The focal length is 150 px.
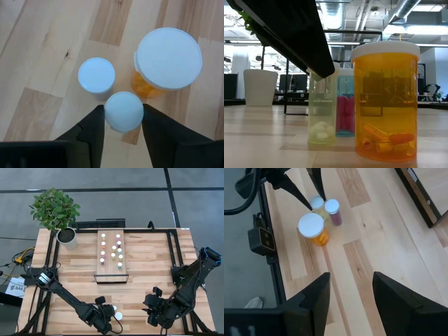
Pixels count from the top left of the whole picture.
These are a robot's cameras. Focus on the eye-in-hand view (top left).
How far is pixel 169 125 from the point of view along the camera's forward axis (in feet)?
0.24

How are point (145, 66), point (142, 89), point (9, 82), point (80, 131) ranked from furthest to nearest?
1. point (9, 82)
2. point (142, 89)
3. point (145, 66)
4. point (80, 131)

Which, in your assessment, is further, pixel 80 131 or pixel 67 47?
pixel 67 47

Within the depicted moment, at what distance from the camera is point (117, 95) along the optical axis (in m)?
0.10

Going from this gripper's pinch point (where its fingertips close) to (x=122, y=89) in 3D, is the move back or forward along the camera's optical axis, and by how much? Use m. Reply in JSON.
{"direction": "forward", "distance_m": 0.055}

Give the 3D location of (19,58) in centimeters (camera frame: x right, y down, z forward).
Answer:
(-10.8, -3.0, 17.3)

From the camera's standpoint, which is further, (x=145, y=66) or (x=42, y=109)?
(x=42, y=109)

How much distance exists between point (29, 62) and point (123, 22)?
0.12 meters

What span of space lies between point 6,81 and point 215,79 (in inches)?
9.19

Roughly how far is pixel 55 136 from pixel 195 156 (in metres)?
0.14

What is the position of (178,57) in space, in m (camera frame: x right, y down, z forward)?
(0.045, -0.018, 0.103)

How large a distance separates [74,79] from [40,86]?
0.127 feet

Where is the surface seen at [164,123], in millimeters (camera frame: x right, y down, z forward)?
(26, 19, 74)

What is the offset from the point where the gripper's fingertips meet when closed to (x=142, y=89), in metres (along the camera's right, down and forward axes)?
(0.021, -0.015, 0.035)

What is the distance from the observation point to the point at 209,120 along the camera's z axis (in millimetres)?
158

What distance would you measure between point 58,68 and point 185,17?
0.17m

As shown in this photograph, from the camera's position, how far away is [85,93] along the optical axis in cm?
16.4

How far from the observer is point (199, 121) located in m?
0.16

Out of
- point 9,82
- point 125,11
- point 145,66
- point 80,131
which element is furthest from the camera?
point 125,11

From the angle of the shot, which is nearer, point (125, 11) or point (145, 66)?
point (145, 66)

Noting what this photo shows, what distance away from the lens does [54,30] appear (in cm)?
18.1

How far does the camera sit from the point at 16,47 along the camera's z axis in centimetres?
17.6

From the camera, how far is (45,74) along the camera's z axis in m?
0.17

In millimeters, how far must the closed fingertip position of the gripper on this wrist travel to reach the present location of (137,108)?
14

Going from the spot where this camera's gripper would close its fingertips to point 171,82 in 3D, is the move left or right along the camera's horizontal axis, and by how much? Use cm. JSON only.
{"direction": "right", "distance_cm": 3.2}

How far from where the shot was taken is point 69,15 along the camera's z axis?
0.612 ft
